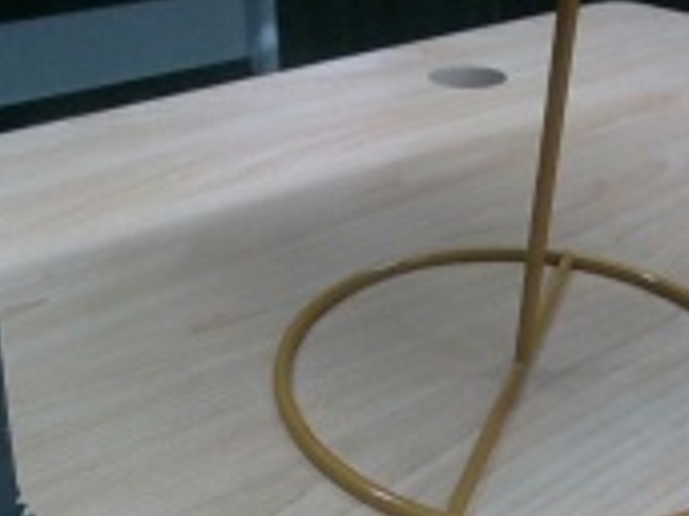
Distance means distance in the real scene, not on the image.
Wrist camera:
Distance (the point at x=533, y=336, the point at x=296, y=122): 26.1 cm
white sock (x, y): White sock not visible
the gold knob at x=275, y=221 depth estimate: Not in this picture
